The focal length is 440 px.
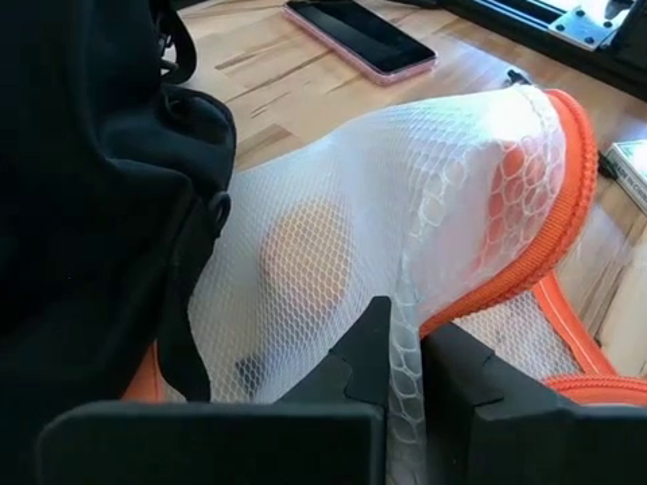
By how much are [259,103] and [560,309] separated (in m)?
0.255

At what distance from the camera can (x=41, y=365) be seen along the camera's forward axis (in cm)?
16.1

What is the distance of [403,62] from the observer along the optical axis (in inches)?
15.07

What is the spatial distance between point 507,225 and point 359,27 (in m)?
0.393

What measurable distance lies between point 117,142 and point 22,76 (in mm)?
40

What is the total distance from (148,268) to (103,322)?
2.7cm

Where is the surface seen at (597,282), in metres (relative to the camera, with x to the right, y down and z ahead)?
(0.171, 0.025, 0.261)

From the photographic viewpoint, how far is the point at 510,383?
0.206ft

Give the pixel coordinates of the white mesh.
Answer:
(403, 353)

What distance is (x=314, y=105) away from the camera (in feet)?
1.132

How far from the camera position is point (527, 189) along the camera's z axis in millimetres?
76

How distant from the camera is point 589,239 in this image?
0.929 ft

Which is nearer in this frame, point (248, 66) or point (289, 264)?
point (289, 264)

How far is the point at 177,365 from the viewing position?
177 millimetres

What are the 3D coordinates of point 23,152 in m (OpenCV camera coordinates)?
(-0.105, -0.031, 0.157)

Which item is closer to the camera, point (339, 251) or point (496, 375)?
point (496, 375)

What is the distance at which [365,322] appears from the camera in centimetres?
8.8

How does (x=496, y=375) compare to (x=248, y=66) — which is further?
(x=248, y=66)
